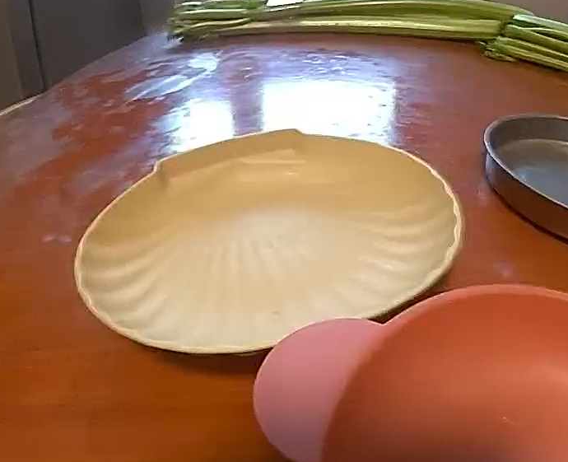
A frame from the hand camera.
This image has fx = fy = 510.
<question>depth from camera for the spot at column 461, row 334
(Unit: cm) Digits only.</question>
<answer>14.0</answer>
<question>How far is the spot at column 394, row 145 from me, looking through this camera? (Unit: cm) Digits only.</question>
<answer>30.5</answer>
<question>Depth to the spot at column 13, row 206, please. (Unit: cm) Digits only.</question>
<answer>29.7</answer>
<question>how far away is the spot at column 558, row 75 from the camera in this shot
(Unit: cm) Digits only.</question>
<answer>45.4</answer>
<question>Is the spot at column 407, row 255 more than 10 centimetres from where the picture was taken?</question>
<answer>Yep.</answer>
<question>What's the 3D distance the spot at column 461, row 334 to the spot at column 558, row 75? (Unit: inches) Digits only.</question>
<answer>17.0</answer>
